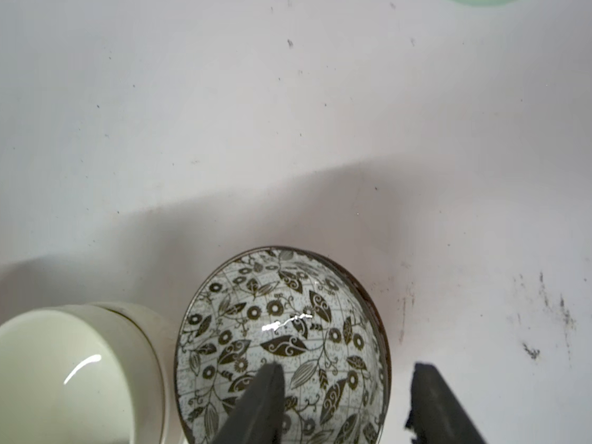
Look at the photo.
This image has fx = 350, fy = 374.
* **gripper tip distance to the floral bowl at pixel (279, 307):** 13.9 cm
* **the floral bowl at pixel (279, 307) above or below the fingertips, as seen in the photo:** above
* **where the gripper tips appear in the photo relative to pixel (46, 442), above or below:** above
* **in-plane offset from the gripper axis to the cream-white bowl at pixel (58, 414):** left: 17.1 cm; down: 12.4 cm
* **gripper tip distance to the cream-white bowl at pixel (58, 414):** 22.2 cm
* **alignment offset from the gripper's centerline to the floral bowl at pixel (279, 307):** left: 4.1 cm; down: 8.0 cm
